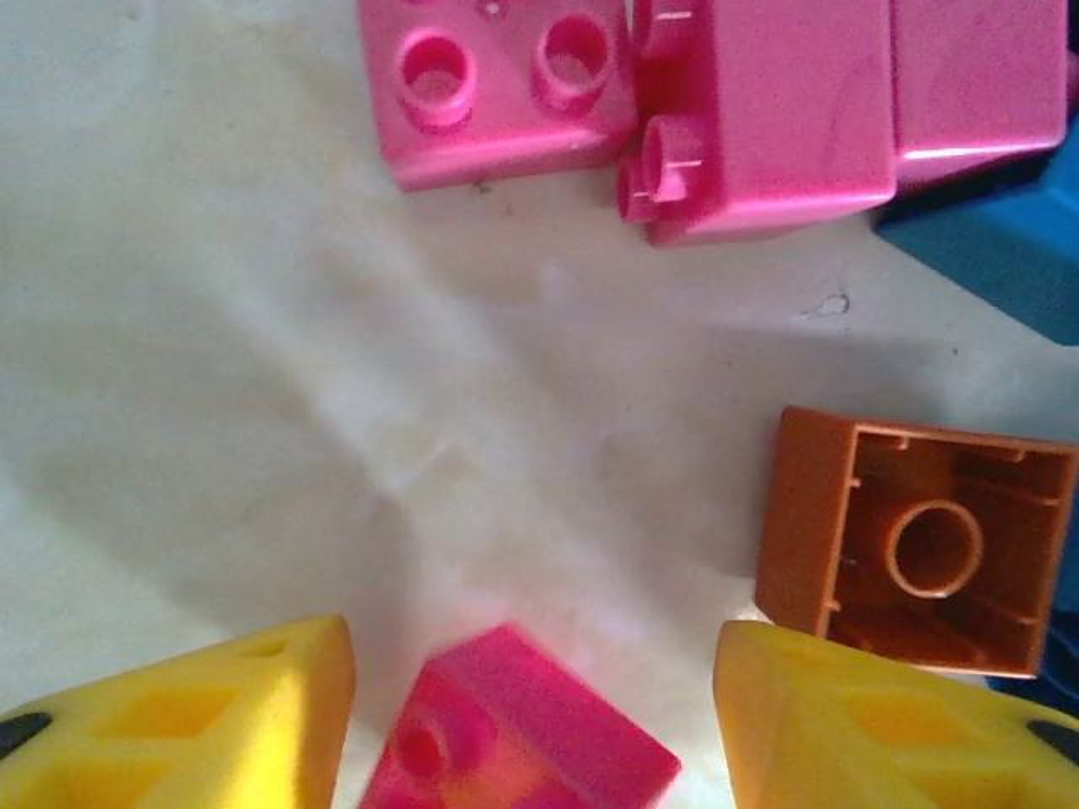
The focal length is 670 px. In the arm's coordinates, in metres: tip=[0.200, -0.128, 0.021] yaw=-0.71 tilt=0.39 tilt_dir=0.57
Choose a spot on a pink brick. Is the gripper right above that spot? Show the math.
Pink brick: at (540, 742)
Where the gripper would land: (526, 621)
Error right in the image ≈ 0.001 m
Error up in the image ≈ -0.012 m
Image right, in the arm's axes = (cos(yaw), sin(yaw)) = (cos(-0.71), sin(-0.71)) = (0.758, -0.652)
Image up, in the arm's axes = (-sin(yaw), cos(yaw)) = (0.652, 0.758)
Move = error right × image right + error up × image up = 0.001 × (0.758, -0.652) + (-0.012) × (0.652, 0.758) = (-0.007, -0.010) m
Target = tip + move = (0.200, -0.128) + (-0.007, -0.010) = (0.193, -0.138) m
Distance to move = √((-0.007)² + (-0.010)²) = 0.012 m
Lined up (within 0.02 m)? 0.012 < 0.02, so yes
